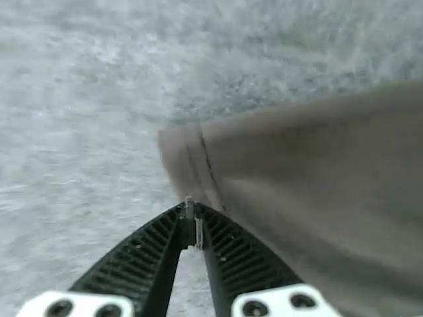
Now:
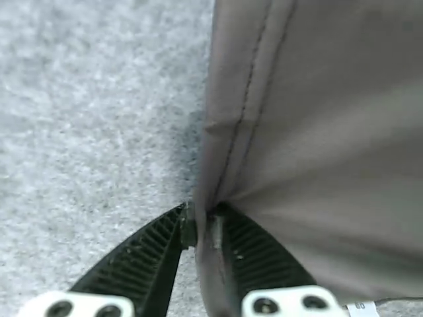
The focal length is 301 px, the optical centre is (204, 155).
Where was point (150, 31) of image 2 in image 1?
[141, 183]
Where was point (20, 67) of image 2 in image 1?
[79, 218]
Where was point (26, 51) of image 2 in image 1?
[80, 210]
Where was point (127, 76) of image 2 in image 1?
[136, 208]
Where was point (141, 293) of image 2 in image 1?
on the gripper
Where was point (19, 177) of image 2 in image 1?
hidden
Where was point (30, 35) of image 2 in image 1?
[81, 202]
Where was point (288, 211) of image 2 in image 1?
hidden
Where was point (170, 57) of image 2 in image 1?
[157, 192]
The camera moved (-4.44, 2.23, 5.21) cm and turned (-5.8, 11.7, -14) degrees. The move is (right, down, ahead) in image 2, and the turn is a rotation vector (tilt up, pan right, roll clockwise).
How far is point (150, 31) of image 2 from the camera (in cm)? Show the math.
Match in image 1: (141, 183)
Lens distortion: small
Without the rotation = (141, 183) rotated by (5.8, -11.7, 14) degrees = (72, 129)
Disparity in y = 129 − 31 = 98 px
Pixels from centre = 129 − 155 = -26 px
Depth = (focal length × move down − pixels from centre × move ahead) ÷ disparity = (301 × 2.23 − (-26) × 5.21) ÷ 98 = (671.23 − (-135.46)) ÷ 98 = 806.69 ÷ 98 = 8.2 cm
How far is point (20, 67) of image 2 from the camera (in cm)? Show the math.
Match in image 1: (79, 218)
Lens distortion: small
Without the rotation = (79, 218) rotated by (5.8, -11.7, 14) degrees = (-8, 149)
Disparity in y = 149 − 67 = 82 px
Pixels from centre = 149 − 155 = -6 px
Depth = (focal length × move down − pixels from centre × move ahead) ÷ disparity = (301 × 2.23 − (-6) × 5.21) ÷ 82 = (671.23 − (-31.26)) ÷ 82 = 702.49 ÷ 82 = 8.6 cm
